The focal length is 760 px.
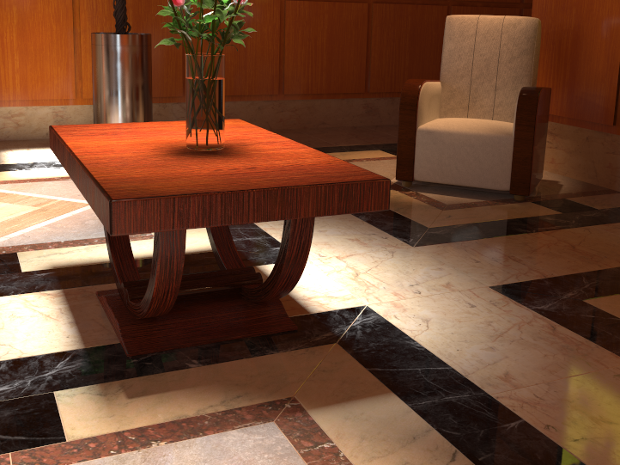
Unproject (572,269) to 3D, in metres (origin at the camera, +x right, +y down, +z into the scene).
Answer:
(1.02, 0.14, 3.00)

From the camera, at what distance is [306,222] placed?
81.6 inches

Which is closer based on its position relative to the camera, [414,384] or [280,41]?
[414,384]

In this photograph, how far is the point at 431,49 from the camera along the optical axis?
6.62m

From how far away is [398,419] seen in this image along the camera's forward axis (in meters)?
1.88

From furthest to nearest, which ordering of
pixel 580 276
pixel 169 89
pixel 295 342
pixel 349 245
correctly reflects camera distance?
pixel 169 89 > pixel 349 245 > pixel 580 276 > pixel 295 342

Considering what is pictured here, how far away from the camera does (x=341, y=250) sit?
10.3ft

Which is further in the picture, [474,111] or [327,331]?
[474,111]

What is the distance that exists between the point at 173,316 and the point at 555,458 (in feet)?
3.77

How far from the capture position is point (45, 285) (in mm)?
2663

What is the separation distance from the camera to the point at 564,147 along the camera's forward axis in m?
4.70

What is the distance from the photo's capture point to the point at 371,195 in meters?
1.97

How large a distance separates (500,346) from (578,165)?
2.65 m

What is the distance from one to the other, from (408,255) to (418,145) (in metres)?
1.23

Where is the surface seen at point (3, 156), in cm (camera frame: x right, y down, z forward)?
(-196, -48, 482)

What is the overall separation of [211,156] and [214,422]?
0.76 m

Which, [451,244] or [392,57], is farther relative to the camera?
[392,57]

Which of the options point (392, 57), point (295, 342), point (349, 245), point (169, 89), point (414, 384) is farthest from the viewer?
point (392, 57)

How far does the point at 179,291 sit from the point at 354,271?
773 mm

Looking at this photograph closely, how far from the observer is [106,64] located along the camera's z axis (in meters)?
4.82

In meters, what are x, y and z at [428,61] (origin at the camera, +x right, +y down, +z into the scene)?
(1.05, -1.51, 6.64)

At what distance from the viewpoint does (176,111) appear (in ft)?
19.2

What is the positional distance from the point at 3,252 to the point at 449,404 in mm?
1905
